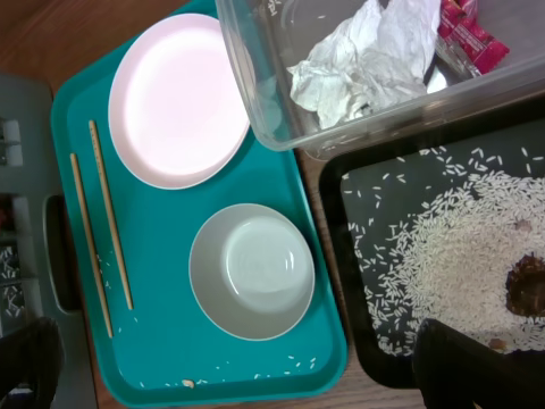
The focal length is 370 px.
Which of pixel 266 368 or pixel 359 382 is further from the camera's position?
pixel 266 368

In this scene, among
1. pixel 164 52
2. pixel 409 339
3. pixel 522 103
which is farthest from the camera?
pixel 164 52

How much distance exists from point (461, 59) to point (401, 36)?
0.046m

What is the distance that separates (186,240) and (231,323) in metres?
0.102

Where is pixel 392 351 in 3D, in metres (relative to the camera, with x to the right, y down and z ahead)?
(0.100, 0.123, 0.320)

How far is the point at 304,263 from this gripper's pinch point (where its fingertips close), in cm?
25.3

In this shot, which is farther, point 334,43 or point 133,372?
point 133,372

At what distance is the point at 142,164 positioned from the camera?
406mm

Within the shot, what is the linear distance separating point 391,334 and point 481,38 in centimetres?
23.4

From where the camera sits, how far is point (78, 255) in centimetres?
44.9

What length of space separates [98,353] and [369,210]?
35.9 centimetres

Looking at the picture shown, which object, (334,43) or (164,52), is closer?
(334,43)

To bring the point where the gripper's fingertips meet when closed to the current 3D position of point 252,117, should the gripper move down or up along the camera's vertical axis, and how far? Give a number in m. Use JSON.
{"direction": "up", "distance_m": 0.095}

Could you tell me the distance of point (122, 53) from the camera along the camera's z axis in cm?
42.3

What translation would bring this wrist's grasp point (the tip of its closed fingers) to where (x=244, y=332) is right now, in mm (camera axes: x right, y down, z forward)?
(-17, 85, 250)

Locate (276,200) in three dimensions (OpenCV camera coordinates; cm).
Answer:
(0.3, -0.4, 35.8)

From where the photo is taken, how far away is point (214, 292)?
1.197 ft

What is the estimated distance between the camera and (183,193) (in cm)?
39.8

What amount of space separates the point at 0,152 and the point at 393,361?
47.4 cm

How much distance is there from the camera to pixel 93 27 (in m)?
0.455

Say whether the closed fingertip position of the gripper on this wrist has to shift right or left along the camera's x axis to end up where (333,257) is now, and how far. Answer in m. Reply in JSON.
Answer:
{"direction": "right", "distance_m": 0.063}

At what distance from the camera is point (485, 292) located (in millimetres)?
295

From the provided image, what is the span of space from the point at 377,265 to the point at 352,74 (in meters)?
0.159

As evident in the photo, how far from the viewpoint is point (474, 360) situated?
3.02 inches

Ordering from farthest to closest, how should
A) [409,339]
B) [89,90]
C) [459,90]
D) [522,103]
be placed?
[89,90] → [409,339] → [522,103] → [459,90]

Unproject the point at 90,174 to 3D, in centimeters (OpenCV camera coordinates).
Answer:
(-23.2, -3.8, 44.9)

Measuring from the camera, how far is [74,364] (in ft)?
1.415
